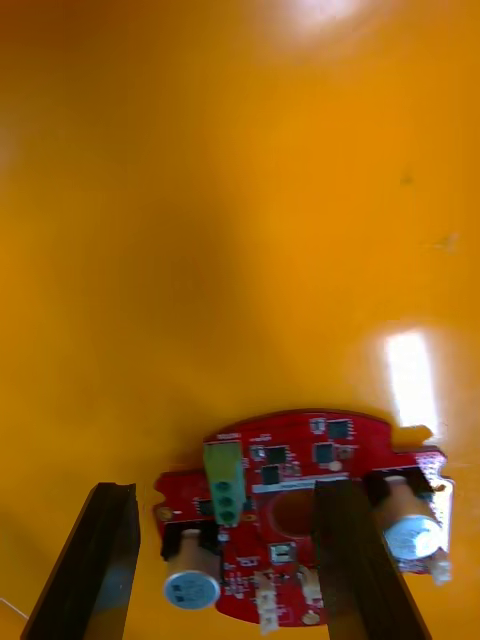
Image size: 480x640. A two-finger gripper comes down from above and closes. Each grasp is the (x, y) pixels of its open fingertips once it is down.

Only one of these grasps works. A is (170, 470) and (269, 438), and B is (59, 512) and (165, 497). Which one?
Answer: A

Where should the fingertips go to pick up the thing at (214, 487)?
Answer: [[173, 482], [283, 460]]

